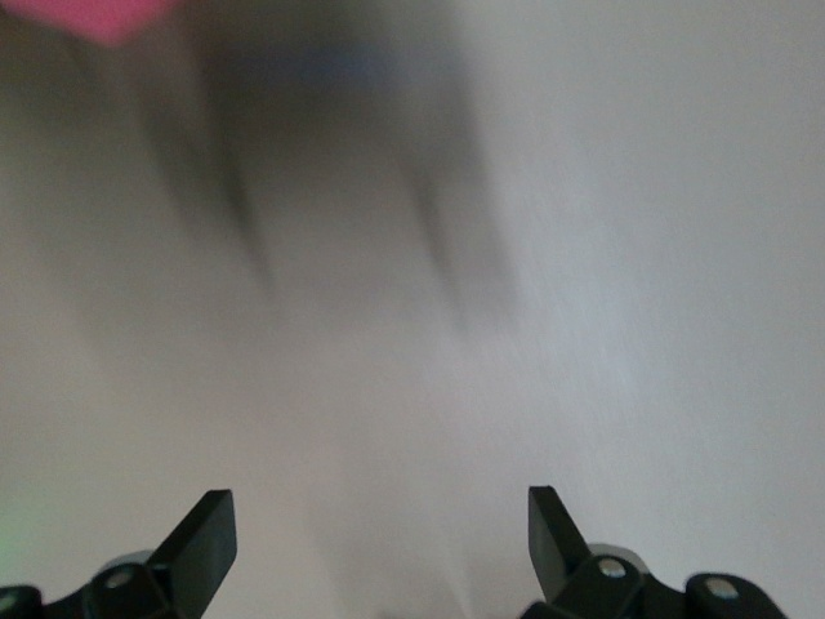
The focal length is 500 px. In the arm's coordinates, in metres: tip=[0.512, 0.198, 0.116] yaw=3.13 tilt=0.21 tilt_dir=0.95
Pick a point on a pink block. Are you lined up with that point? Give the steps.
Pink block: at (107, 22)
Spot straight below the gripper: (419, 358)
Offset right in the image ≈ -0.150 m
Offset up in the image ≈ 0.171 m
Image right, in the arm's axes = (cos(yaw), sin(yaw)) = (cos(3.13), sin(3.13)) = (-1.000, 0.012)
Image up, in the arm's axes = (-sin(yaw), cos(yaw)) = (-0.012, -1.000)
Move = offset right × image right + offset up × image up = -0.150 × (-1.000, 0.012) + 0.171 × (-0.012, -1.000) = (0.148, -0.173) m
Goal = tip + move = (0.512, 0.198) + (0.148, -0.173) = (0.660, 0.025) m
Distance to move = √(0.148² + (-0.173)²) = 0.228 m
Lined up (within 0.02 m)? 0.228 ≥ 0.02, so no
